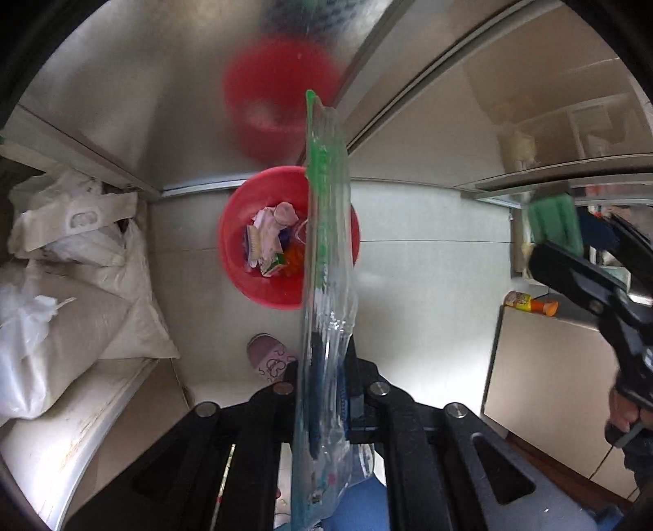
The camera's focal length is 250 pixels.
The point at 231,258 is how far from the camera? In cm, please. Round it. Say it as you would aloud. Forty-one centimetres
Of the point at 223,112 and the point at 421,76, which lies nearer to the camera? The point at 421,76
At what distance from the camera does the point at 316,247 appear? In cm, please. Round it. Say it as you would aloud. Ten centimetres
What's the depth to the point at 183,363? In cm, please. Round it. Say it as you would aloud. Fifty-seven centimetres
